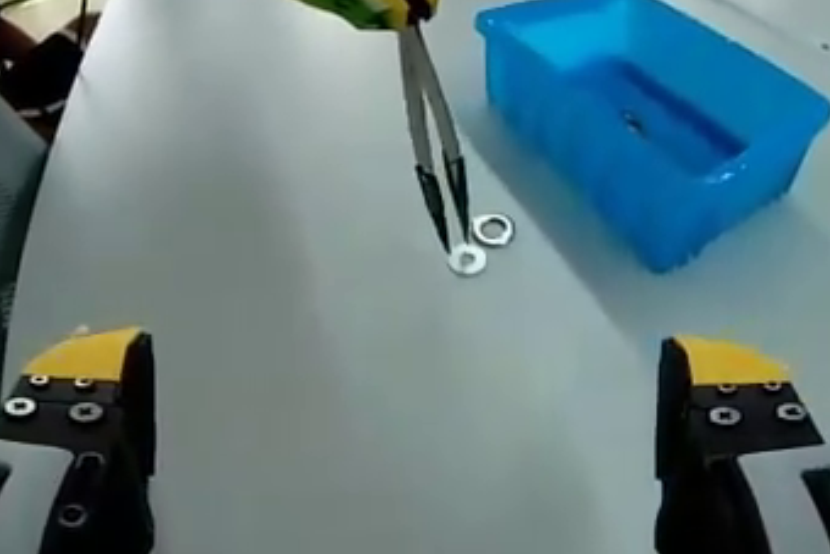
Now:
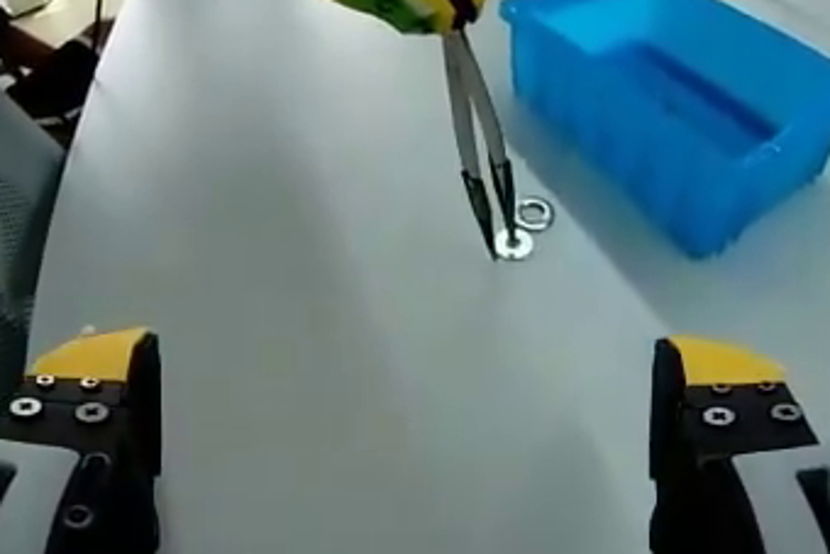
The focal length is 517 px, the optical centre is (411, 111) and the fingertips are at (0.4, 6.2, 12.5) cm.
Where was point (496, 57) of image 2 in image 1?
[470, 69]
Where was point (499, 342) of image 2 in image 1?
[459, 351]
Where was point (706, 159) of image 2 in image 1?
[672, 176]
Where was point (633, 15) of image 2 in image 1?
[608, 31]
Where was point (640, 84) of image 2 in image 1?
[610, 99]
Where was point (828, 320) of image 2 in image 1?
[789, 336]
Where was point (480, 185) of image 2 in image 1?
[433, 180]
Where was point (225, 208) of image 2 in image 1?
[202, 207]
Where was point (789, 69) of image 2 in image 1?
[758, 89]
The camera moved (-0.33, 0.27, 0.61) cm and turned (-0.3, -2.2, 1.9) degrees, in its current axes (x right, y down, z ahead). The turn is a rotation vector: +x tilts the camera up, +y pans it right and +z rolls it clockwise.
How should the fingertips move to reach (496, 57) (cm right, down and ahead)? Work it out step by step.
Same point in image 1: (470, 69)
Lens distortion: small
Corrected for the turn = (470, 69) rotated by (0.3, 2.2, -1.9) degrees = (489, 64)
Shift in x = 489 − 496 = -7 px, too small to triangulate
Depth by eye ≈ 32.8 cm
Right of the camera = (x − centre x) × depth ÷ focal length = (496 − 411) × 32.8 ÷ 517 = 5.4 cm
Down from the camera = (y − centre y) × depth ÷ focal length = (57 − 111) × 32.8 ÷ 517 = -3.4 cm
From the fingertips = (right, down, depth) − fingertips = (5.4, -3.4, 32.8) − (0.4, 6.2, 12.5) = (5.0, -9.6, 20.3) cm
Between the fingers? no
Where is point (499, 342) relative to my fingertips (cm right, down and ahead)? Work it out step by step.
Same point in image 1: (459, 351)
Lens distortion: too large to triangulate
Depth by eye ≈ 16.4 cm
Right of the camera ≈ 3.0 cm
Down from the camera ≈ 8.0 cm
From the fingertips = (right, down, depth) − fingertips = (3.0, 8.0, 16.4) − (0.4, 6.2, 12.5) = (2.6, 1.8, 3.9) cm
Between the fingers? no
